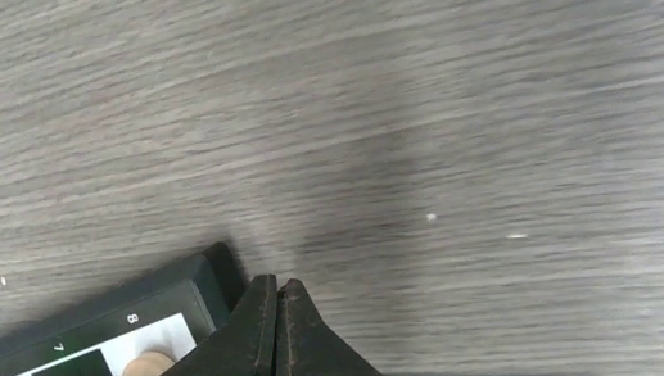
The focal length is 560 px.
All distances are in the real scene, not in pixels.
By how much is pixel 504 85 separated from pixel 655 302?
6.4cm

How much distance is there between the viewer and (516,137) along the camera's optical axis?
141 mm

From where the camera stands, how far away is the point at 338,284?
0.158 m

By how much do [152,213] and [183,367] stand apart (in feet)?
0.317

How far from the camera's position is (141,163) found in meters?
0.169

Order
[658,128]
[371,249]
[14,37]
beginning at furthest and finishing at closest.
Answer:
[14,37] → [371,249] → [658,128]

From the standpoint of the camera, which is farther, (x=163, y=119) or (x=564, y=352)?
(x=163, y=119)

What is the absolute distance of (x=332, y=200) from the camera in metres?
0.155

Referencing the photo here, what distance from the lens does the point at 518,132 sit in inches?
5.55

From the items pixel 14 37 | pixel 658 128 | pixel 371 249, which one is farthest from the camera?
pixel 14 37

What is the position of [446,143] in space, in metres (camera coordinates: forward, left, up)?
(0.146, -0.029, 0.011)

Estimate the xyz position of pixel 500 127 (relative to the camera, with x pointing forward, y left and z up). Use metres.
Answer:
(0.142, -0.041, 0.015)

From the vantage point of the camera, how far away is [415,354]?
15.4cm

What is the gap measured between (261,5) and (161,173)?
5.8 centimetres

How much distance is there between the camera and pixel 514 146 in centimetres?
14.2

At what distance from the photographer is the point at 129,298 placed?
0.159m

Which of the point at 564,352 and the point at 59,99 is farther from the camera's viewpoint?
the point at 59,99

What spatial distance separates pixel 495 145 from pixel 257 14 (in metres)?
0.072

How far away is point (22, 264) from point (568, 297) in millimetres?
174

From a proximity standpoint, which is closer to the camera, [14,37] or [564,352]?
[564,352]

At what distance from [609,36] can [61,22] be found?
0.153m

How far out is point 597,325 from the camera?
0.141 metres

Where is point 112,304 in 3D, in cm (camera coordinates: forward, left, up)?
(16.2, 6.7, -3.6)
